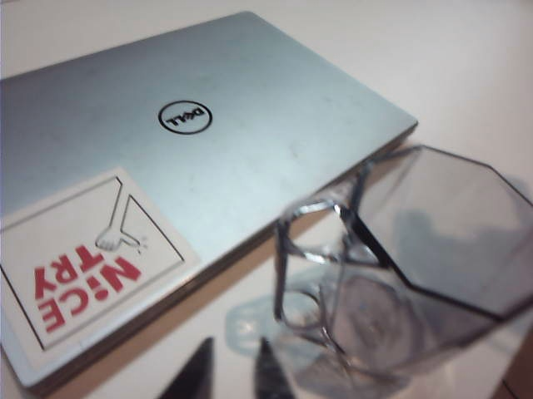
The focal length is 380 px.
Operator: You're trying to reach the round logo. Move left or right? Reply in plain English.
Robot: In this image, the round logo sits on the gripper's left.
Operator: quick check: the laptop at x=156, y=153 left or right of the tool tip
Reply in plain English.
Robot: With respect to the fingers, the laptop is located on the left.
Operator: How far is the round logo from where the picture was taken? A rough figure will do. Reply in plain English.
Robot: In camera coordinates, the round logo has a depth of 291 mm.
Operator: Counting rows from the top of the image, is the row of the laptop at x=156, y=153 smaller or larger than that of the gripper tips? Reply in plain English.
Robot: The row number is smaller for the laptop at x=156, y=153.
